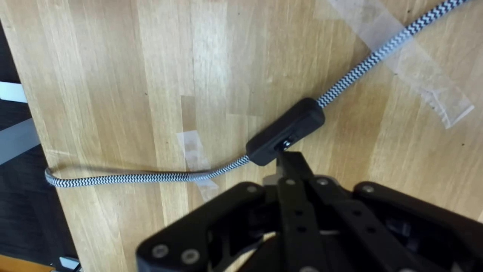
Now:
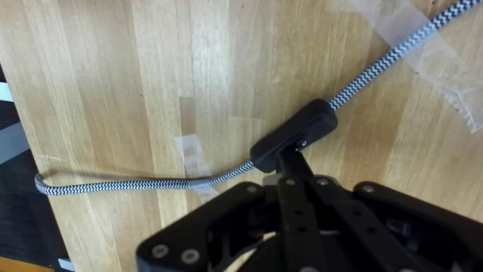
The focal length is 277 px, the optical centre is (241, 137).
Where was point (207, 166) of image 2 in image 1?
[207, 160]
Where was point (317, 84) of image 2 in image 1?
[306, 84]
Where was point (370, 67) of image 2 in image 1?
[354, 69]
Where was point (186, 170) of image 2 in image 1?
[187, 164]
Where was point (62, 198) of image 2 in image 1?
[70, 190]
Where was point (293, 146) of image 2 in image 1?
[285, 140]
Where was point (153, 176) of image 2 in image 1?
[156, 170]
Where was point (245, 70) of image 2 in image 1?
[241, 71]
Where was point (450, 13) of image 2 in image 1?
[423, 21]
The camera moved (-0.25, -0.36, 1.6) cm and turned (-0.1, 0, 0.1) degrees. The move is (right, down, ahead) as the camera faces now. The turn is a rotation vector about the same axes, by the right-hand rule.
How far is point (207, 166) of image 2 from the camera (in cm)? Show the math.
Match in image 1: (207, 160)
Lens distortion: small
With the camera's turn undone = (207, 160) rotated by (0.1, 0, -0.1) degrees = (207, 160)
Disparity in y = 160 - 166 = -6 px, too small to triangulate
Depth ≈ 20.4 cm
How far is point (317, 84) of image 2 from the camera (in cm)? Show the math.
Match in image 1: (306, 84)
Lens distortion: small
With the camera's turn undone = (306, 84) rotated by (0.1, 0, -0.1) degrees = (306, 83)
Disparity in x = 306 - 317 = -11 px
Pixels from centre = 306 - 241 = 65 px
Depth = (focal length * move right - pixels from centre * move ahead) / disparity = (277 * (-0.25) - 65 * 1.6) / (-11) = (-69.25 - 104) / (-11) = -173.25 / (-11) = 15.8 cm
